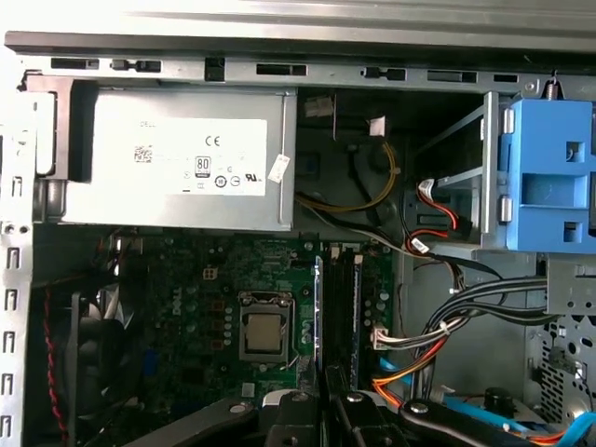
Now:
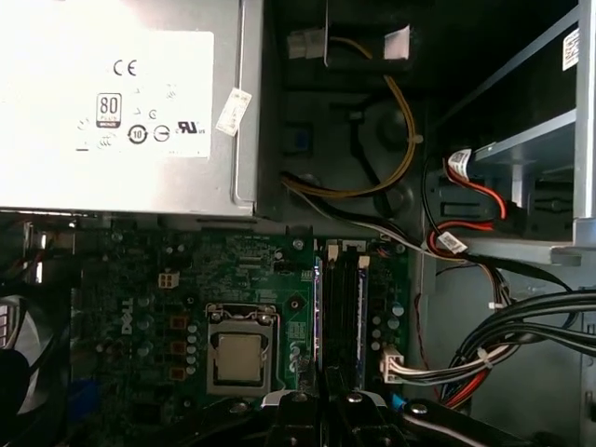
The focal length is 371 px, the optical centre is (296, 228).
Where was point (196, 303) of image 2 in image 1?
[231, 291]
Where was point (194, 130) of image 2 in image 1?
[255, 179]
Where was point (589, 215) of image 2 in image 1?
[487, 231]
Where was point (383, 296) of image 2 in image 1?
[373, 285]
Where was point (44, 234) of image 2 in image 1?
[119, 239]
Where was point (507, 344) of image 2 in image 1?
[461, 317]
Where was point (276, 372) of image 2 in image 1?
[292, 343]
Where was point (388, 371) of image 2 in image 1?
[376, 340]
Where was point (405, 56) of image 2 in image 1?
[382, 134]
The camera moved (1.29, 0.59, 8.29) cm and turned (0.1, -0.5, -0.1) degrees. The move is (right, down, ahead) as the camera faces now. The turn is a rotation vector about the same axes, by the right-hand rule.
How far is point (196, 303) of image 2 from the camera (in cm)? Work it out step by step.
Match in image 1: (231, 291)
Lens distortion: small
Without the rotation = (231, 291) rotated by (-0.1, 0.5, 0.1) degrees = (234, 291)
Disparity in x = 234 - 196 = 38 px
Pixels from centre = 234 - 296 = -62 px
Depth = (focal length * move right - pixels from centre * move ahead) / disparity = (371 * 1.29 - (-62) * 8.29) / 38 = (478.59 - (-513.98)) / 38 = 992.57 / 38 = 26.1 cm
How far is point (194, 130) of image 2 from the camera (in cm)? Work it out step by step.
Match in image 1: (255, 179)
Lens distortion: small
Without the rotation = (255, 179) rotated by (-0.1, 0.5, 0.1) degrees = (258, 180)
Disparity in x = 258 - 194 = 64 px
Pixels from centre = 258 - 296 = -38 px
Depth = (focal length * move right - pixels from centre * move ahead) / disparity = (371 * 1.29 - (-38) * 8.29) / 64 = (478.59 - (-315.02)) / 64 = 793.61 / 64 = 12.4 cm
